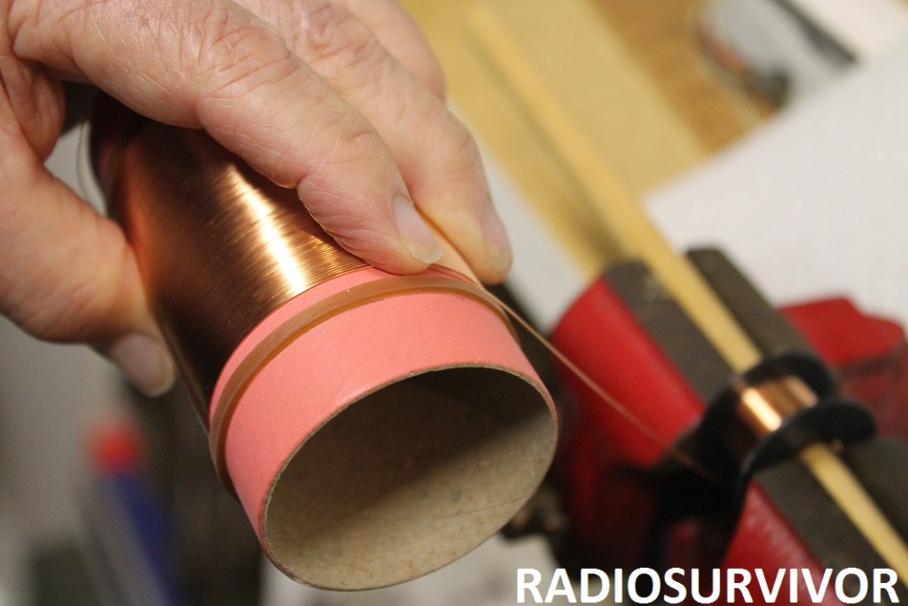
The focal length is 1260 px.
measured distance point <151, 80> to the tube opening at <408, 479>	2.9 inches
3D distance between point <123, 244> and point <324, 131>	1.9 inches
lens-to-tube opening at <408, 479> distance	7.9 inches
